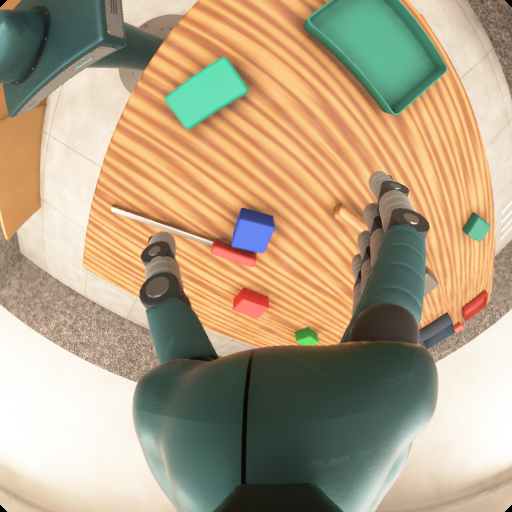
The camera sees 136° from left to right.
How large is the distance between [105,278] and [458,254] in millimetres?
1009

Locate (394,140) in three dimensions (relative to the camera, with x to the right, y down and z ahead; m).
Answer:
(0.226, -0.188, 0.264)

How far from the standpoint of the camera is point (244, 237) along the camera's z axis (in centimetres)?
35.3

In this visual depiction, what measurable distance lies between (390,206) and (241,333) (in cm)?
64.6

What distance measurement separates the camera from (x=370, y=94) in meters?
0.216

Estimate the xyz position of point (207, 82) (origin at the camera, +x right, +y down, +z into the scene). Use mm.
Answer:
(-60, -215, 201)

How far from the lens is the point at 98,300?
6.493 feet

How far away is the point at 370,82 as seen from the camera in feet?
0.610

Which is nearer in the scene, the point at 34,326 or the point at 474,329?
the point at 34,326

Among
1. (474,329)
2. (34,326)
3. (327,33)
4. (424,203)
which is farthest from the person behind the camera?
(474,329)

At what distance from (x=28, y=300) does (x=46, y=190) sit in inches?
53.29

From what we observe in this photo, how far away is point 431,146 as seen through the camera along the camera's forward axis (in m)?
0.257

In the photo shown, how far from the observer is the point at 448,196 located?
31.8 centimetres

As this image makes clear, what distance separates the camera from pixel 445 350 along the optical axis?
167.2 centimetres

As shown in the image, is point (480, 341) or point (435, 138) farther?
point (480, 341)

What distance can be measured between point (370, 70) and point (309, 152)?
0.550 ft

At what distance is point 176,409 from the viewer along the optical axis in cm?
3.2

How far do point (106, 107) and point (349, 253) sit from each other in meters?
1.352

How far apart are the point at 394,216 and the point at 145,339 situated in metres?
2.751

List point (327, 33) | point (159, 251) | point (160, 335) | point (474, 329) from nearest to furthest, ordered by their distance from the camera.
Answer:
1. point (160, 335)
2. point (159, 251)
3. point (327, 33)
4. point (474, 329)

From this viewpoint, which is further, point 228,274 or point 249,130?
point 228,274

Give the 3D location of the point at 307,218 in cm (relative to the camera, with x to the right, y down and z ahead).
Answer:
(9.2, -6.7, 37.4)

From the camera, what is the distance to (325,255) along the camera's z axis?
43.3 centimetres
